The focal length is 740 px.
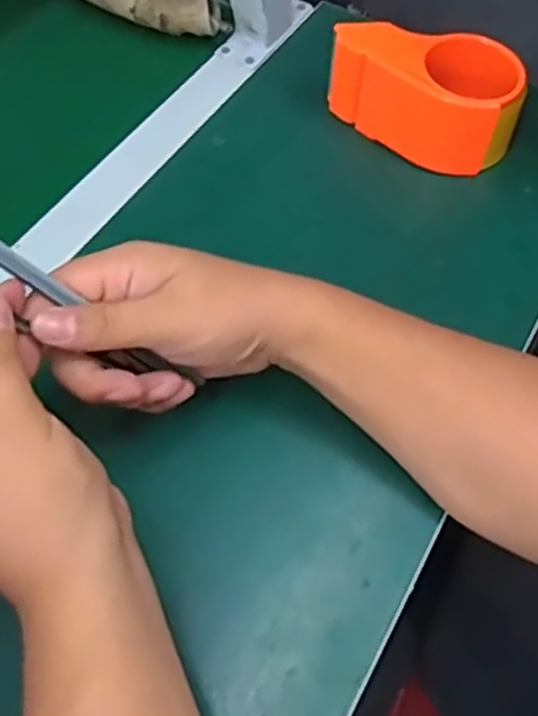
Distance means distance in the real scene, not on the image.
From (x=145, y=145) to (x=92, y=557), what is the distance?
1.126 feet

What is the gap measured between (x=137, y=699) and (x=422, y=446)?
17.5 centimetres

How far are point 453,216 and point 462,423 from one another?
209 mm

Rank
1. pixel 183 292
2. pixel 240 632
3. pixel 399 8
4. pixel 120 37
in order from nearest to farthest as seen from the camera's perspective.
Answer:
pixel 183 292 → pixel 240 632 → pixel 120 37 → pixel 399 8

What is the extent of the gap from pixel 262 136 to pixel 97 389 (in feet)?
0.910

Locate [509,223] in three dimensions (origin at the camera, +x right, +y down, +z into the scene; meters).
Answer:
(0.179, -0.099, 0.528)

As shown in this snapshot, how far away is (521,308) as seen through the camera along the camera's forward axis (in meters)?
0.511

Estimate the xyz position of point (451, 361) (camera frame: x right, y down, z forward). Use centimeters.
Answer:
(9.7, 0.2, 39.1)

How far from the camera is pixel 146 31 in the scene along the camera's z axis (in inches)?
25.16

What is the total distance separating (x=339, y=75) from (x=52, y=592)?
39.5 cm

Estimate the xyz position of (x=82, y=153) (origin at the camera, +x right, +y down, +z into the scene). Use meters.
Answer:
(-0.167, -0.185, 0.668)

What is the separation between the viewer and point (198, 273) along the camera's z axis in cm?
38.7

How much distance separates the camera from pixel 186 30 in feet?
1.985

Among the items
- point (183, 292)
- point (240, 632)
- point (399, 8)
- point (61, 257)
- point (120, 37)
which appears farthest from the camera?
point (399, 8)

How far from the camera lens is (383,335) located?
0.394 m

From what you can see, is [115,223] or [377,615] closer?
[377,615]

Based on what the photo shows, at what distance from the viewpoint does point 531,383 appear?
390 mm

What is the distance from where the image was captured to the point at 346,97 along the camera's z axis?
1.793 feet

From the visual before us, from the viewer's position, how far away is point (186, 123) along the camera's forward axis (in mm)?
568

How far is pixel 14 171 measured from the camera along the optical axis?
65.1cm

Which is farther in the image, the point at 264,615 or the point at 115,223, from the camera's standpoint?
the point at 115,223

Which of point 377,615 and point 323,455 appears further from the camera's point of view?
point 323,455

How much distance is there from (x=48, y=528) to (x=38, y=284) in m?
0.111
